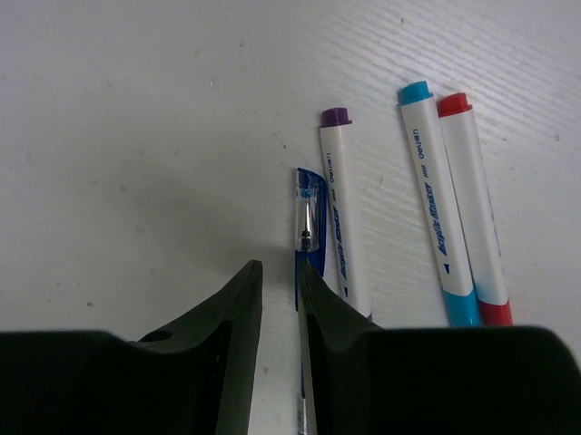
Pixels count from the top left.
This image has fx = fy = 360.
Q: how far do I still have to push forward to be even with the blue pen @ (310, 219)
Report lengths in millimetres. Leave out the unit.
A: 19
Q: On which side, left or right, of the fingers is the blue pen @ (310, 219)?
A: right
